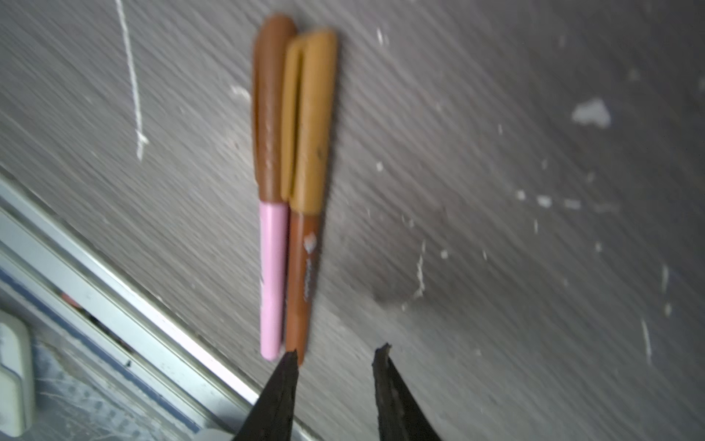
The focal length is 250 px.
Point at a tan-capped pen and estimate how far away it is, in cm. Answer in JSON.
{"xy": [312, 52], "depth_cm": 7.8}
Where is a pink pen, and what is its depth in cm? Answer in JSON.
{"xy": [277, 31], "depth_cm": 7.9}
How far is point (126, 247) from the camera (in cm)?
13.4
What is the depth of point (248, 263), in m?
0.122
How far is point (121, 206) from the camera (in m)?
0.126
